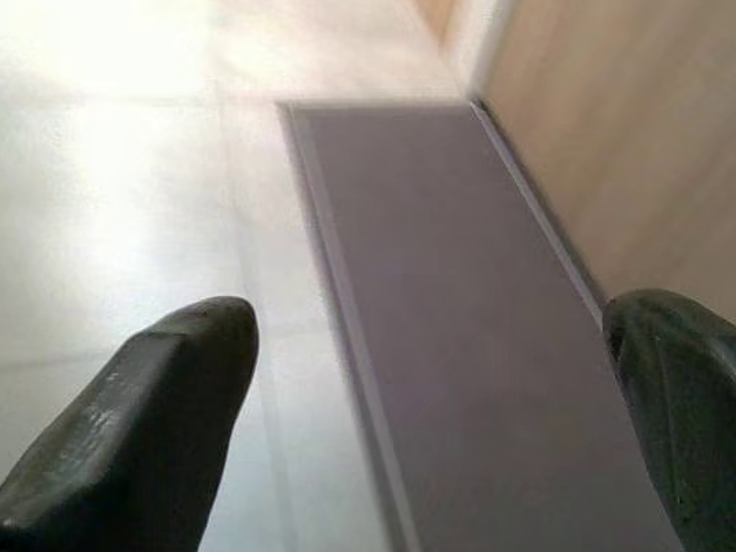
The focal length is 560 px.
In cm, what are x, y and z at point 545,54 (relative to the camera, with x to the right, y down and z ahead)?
(31.4, -39.2, 96.4)

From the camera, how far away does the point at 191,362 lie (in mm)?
75

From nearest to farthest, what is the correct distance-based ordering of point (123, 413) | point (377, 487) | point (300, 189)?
point (123, 413), point (377, 487), point (300, 189)

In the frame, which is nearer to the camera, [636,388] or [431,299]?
[636,388]

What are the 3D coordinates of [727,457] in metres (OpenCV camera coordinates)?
(0.044, 0.022, 0.067)

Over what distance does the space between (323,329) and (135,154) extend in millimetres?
515

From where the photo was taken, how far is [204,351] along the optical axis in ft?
0.26

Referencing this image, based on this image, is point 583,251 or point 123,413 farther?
point 583,251

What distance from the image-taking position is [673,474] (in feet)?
0.26

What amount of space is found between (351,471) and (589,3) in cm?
78.2

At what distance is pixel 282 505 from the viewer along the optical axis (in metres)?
0.69

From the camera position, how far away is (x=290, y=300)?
34.72 inches

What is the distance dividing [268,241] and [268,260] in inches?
1.54

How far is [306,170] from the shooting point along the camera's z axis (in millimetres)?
1048

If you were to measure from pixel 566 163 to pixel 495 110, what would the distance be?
0.891 feet

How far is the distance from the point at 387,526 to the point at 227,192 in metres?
0.64

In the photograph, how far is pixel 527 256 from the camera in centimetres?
96.0

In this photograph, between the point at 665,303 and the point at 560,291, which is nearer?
the point at 665,303

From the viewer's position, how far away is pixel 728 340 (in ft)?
0.24

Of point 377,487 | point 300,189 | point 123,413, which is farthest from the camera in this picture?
point 300,189

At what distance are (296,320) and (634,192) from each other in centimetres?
54.9

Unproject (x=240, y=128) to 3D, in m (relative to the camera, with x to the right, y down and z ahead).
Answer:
(-0.258, -0.298, 1.137)

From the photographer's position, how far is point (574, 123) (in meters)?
0.92
